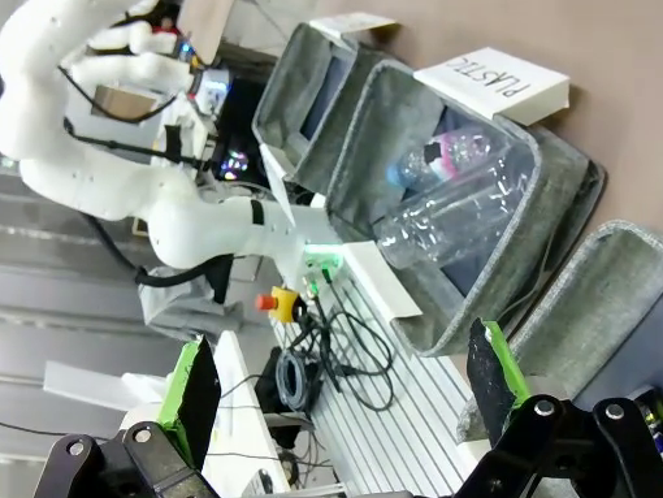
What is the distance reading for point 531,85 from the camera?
38.4 cm

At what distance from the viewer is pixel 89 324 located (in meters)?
3.346

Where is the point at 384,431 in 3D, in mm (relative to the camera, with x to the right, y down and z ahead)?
(94, 322, 798)

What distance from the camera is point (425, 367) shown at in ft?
2.408

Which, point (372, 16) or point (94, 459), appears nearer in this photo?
point (94, 459)

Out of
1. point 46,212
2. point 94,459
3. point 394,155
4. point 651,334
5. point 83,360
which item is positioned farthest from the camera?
point 46,212

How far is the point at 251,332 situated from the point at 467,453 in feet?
7.690

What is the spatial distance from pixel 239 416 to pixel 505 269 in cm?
88.7

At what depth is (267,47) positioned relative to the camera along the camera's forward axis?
2195 millimetres

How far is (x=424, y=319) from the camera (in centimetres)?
47.6

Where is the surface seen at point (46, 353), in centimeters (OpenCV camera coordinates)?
(-204.5, 76.5, 294.2)

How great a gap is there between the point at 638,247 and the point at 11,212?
15.252ft

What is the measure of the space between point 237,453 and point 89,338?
270.2cm

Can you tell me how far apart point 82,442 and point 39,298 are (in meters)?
3.883

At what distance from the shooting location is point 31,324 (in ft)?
9.948

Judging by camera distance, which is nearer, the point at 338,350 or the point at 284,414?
the point at 338,350

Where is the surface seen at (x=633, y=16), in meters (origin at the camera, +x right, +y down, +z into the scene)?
(0.285, -0.215, 0.343)

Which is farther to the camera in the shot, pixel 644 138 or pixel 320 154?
pixel 320 154

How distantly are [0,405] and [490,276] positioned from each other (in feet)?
10.567

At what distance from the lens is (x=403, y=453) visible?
0.748m

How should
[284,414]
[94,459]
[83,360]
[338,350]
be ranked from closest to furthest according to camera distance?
1. [94,459]
2. [338,350]
3. [284,414]
4. [83,360]

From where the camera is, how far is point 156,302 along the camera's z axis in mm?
2437

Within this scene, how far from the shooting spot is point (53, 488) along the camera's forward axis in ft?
0.256
